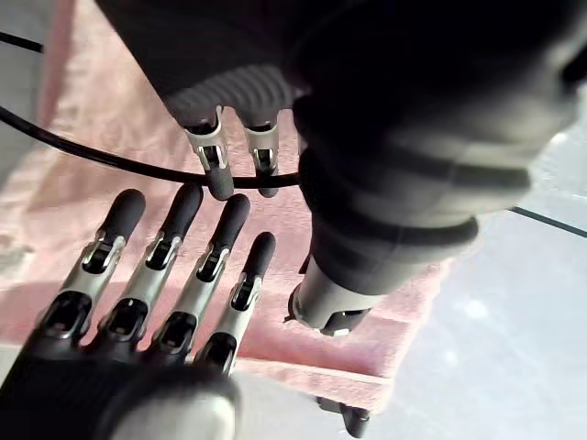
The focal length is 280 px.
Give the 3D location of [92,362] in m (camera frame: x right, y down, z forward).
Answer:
(-0.073, 0.046, 0.096)

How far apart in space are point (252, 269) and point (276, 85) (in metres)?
0.11

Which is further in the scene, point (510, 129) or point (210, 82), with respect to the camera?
point (210, 82)

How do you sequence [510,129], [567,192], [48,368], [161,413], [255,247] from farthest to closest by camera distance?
[567,192] > [255,247] > [48,368] > [161,413] > [510,129]

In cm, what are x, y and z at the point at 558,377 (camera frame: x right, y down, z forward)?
(31.0, 17.8, 32.9)

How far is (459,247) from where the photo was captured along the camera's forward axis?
6.4 centimetres

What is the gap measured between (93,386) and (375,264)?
0.10 metres

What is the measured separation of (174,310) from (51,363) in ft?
0.14

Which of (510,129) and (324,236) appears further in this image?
(324,236)

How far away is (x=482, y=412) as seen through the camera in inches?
13.38

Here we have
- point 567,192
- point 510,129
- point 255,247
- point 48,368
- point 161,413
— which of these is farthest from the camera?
point 567,192

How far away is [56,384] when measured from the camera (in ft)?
0.32

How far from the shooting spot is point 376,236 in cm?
6.5

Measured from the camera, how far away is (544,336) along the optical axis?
1.045ft

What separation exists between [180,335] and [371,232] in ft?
0.31

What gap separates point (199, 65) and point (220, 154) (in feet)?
0.21

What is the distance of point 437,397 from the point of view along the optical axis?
33.0cm

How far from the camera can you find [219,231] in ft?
0.53

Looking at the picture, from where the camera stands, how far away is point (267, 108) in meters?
0.09

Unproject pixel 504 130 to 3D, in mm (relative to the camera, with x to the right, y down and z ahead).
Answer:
(34, -17, 46)

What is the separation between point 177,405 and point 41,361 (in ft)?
0.22

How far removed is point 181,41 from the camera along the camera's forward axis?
2.62 inches
